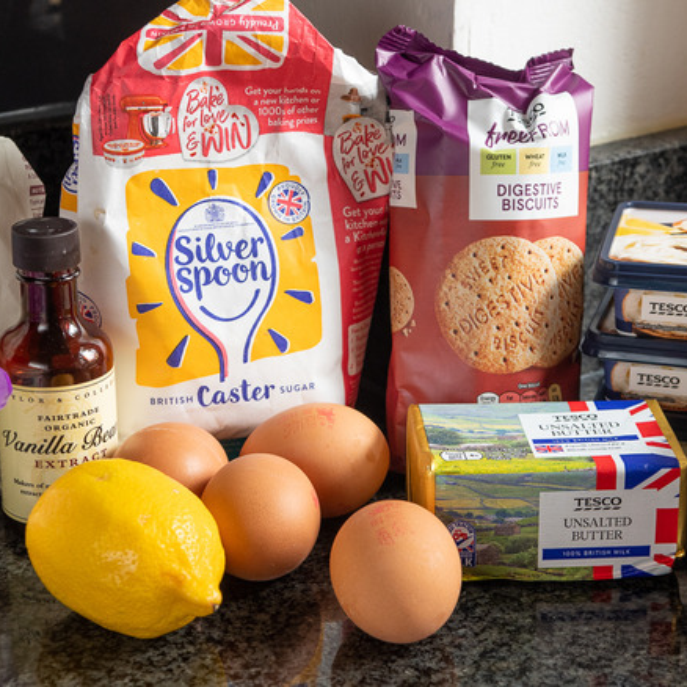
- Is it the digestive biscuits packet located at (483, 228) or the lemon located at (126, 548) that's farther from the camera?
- The digestive biscuits packet.
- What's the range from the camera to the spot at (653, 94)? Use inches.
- Approximately 37.0 inches.
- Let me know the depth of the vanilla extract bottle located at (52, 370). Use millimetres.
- Approximately 756 millimetres.
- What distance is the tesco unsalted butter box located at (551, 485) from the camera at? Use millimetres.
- Approximately 727 millimetres.
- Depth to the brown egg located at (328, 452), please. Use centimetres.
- Approximately 77.2 centimetres.
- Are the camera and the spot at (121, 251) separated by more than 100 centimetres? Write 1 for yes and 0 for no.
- 0
